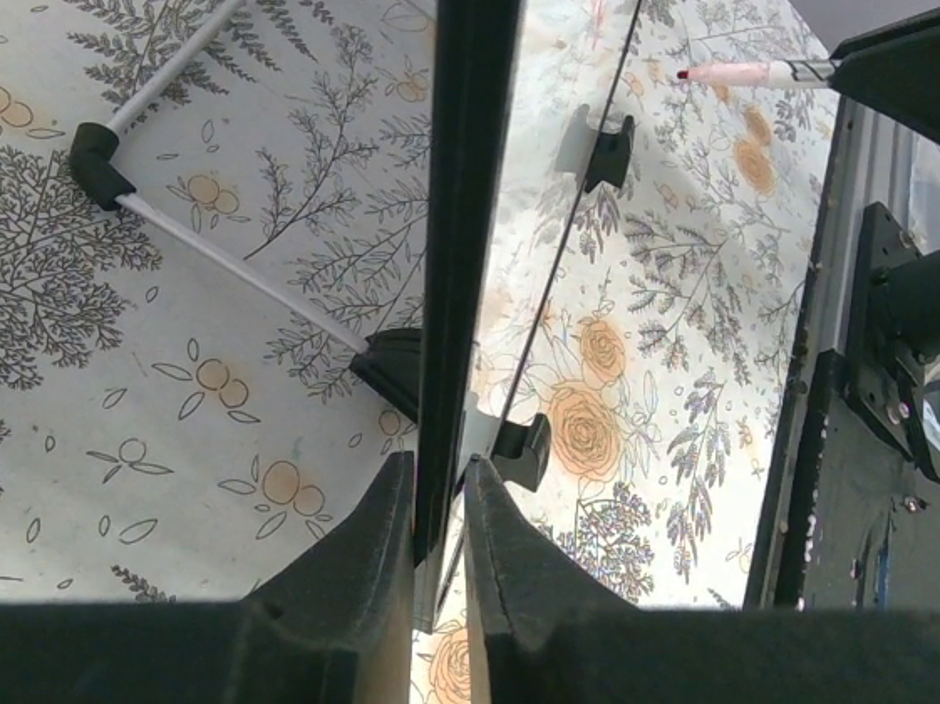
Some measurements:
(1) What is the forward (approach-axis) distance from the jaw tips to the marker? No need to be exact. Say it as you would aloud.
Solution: eighteen centimetres
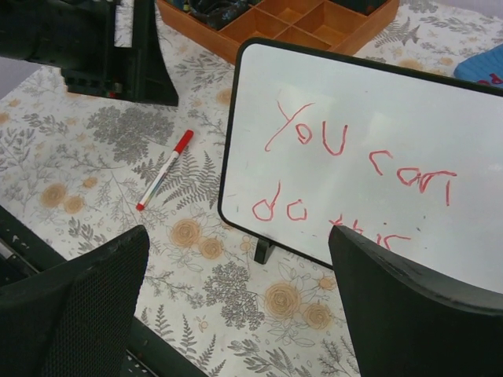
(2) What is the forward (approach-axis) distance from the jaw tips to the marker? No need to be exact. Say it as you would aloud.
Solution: twenty-two centimetres
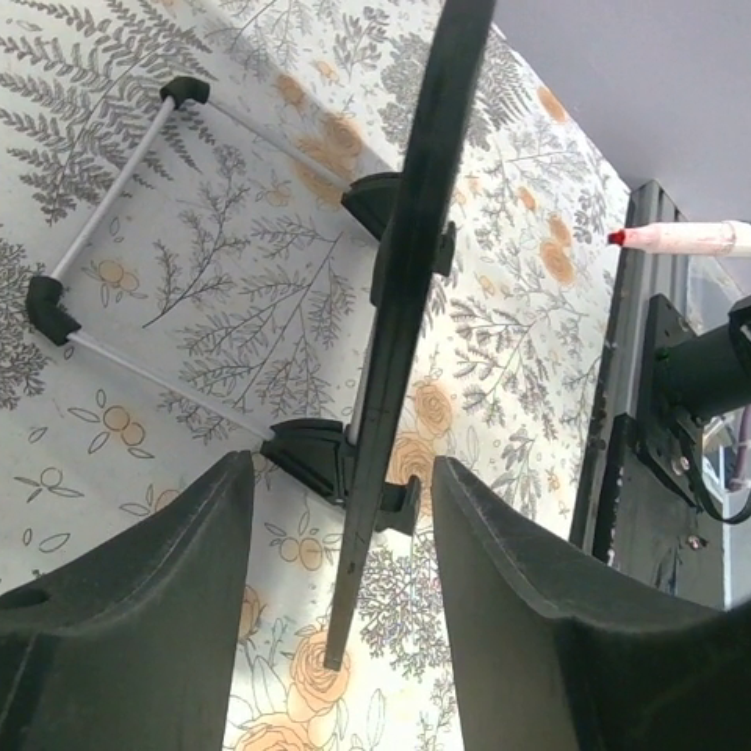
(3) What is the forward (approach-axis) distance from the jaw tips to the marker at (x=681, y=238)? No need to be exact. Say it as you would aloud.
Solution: six centimetres
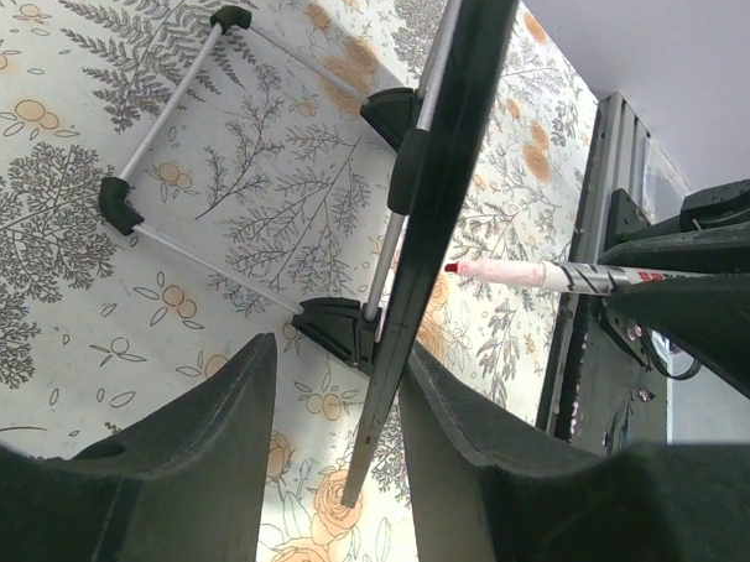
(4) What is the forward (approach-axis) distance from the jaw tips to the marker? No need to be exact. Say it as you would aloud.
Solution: three centimetres
